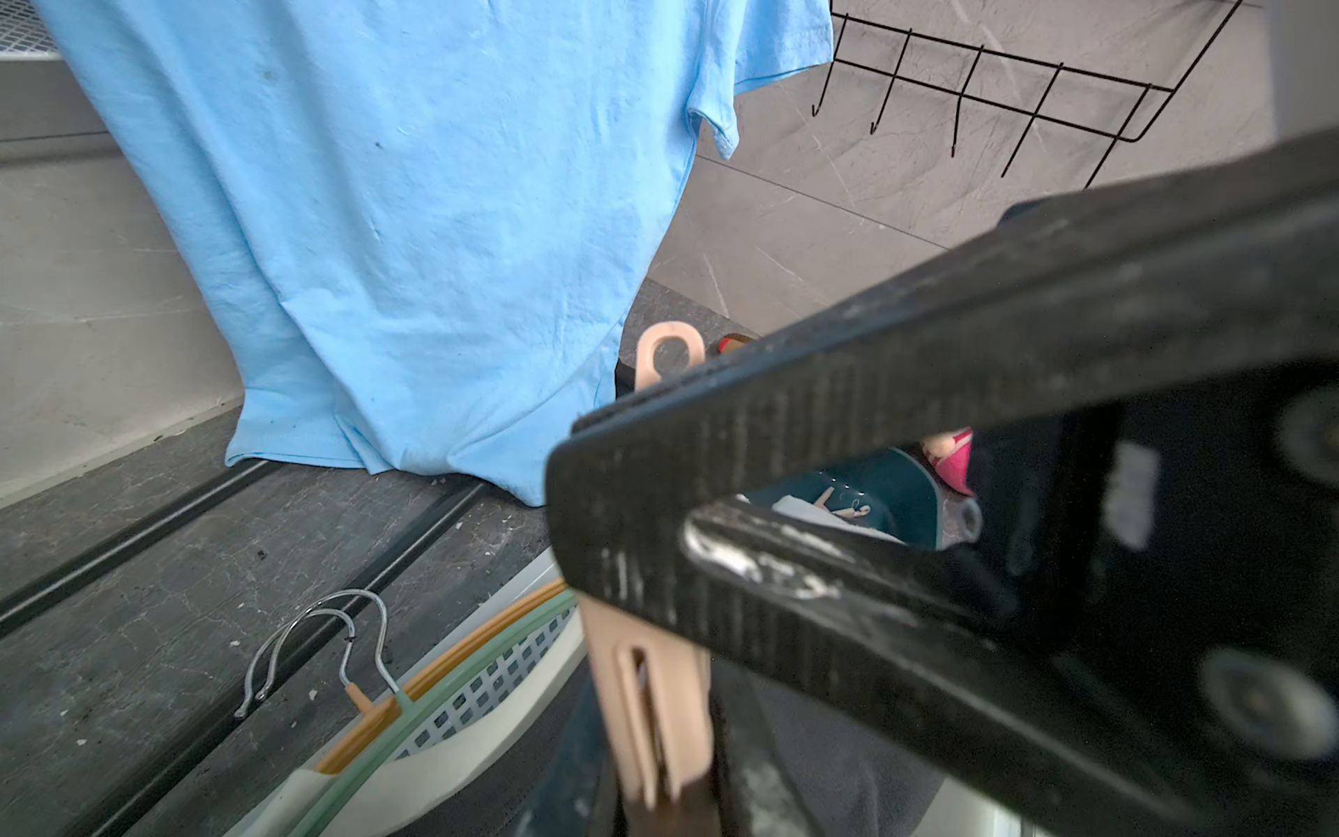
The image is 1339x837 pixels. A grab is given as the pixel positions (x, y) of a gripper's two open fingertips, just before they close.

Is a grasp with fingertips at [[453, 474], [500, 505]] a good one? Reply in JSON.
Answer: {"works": false, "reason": "slips"}

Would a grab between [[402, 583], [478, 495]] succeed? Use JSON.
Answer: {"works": false, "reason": "blocked"}

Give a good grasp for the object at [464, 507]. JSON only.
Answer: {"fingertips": [[409, 511], [459, 545]]}

